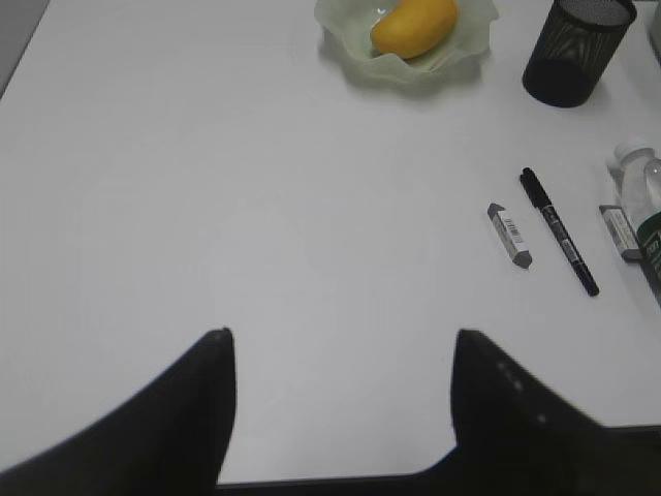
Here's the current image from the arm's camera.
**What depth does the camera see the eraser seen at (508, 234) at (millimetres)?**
447

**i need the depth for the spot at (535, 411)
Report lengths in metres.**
0.082

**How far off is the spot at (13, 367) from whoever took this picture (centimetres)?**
36.9

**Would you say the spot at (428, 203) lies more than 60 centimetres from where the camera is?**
No

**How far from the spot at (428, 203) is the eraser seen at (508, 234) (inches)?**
3.1

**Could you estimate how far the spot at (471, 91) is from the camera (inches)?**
22.8

